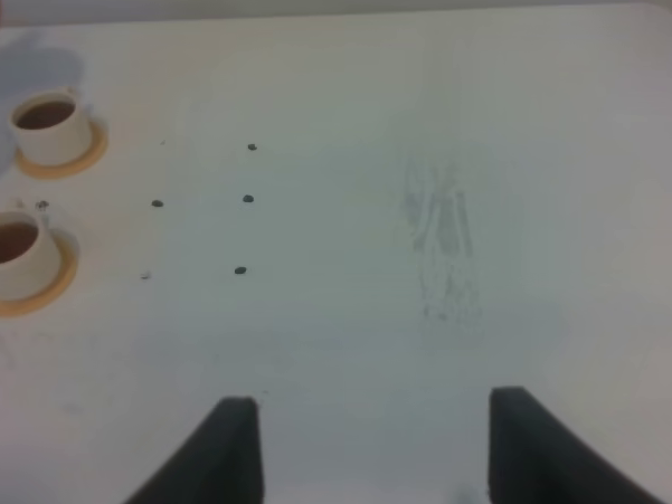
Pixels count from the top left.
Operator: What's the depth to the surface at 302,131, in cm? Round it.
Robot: Approx. 55 cm
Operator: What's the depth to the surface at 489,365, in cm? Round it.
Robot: Approx. 39 cm
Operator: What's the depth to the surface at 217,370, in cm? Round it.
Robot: Approx. 40 cm
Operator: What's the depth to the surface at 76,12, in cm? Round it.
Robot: Approx. 72 cm
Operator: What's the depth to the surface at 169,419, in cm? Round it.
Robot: Approx. 38 cm
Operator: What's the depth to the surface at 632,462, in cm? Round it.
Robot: Approx. 35 cm
